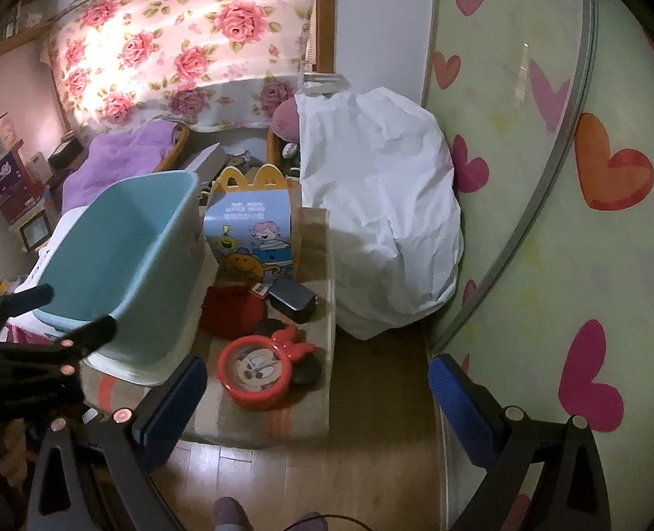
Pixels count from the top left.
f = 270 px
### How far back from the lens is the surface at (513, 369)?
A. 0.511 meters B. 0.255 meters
A. 0.511 meters

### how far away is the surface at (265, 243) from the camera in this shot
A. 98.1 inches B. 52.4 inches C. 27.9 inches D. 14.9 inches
D. 14.9 inches

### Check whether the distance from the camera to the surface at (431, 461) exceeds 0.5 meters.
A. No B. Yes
B. Yes

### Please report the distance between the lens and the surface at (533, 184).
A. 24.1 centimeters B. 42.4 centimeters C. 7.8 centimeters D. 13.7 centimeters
B. 42.4 centimeters

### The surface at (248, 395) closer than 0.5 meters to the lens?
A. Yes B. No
A. Yes

